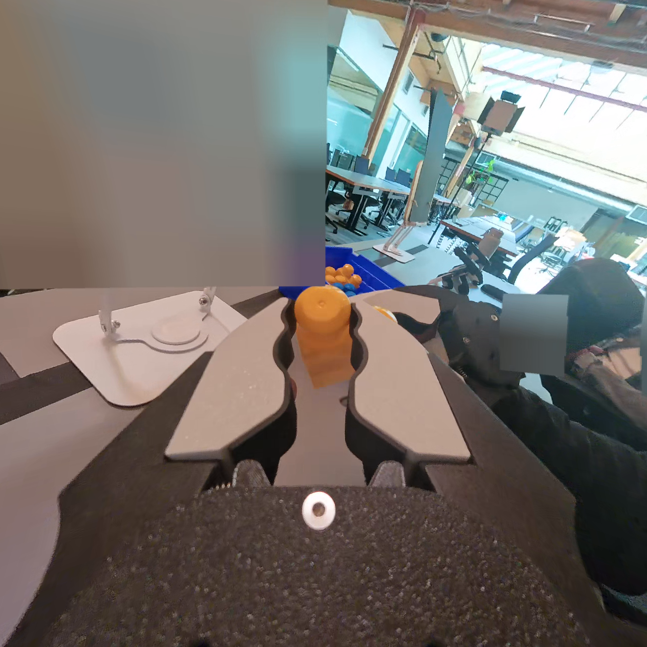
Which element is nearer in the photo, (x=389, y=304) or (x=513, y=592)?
(x=513, y=592)

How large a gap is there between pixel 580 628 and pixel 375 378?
0.183 feet

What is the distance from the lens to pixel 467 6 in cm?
375.5

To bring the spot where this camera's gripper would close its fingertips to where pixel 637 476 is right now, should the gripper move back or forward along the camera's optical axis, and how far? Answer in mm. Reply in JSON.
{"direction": "forward", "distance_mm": 146}

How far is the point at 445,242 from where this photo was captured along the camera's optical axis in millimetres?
3754

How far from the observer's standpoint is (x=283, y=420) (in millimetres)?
71

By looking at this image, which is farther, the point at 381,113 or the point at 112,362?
the point at 381,113

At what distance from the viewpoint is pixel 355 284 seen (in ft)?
2.120

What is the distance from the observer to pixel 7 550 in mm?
186

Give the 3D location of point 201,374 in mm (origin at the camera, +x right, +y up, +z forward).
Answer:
(-37, -16, 83)

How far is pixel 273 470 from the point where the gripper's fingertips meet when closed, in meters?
0.219

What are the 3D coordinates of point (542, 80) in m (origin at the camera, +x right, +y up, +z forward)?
(3.763, 4.174, 4.660)

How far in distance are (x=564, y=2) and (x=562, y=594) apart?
592.3 centimetres

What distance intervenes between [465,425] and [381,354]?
0.032 m

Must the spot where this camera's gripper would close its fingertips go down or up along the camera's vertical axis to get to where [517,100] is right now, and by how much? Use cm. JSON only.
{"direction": "up", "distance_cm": 199.6}

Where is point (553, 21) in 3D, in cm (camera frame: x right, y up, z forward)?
(292.0, 383.4, 344.1)

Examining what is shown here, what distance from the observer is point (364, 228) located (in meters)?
4.848

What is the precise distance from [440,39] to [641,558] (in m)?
6.523

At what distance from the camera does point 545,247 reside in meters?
2.496

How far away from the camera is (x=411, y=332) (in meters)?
0.221

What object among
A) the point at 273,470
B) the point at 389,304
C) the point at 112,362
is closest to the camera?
the point at 389,304

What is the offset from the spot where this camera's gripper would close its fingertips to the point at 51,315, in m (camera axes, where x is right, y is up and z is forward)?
(-0.352, 0.001, 0.208)

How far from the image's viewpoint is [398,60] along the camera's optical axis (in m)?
4.381

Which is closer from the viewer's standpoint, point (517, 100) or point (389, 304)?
point (389, 304)

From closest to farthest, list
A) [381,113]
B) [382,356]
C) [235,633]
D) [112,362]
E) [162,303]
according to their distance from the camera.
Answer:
[235,633]
[382,356]
[112,362]
[162,303]
[381,113]

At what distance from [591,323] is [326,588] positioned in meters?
0.195

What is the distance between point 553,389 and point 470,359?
0.934 metres
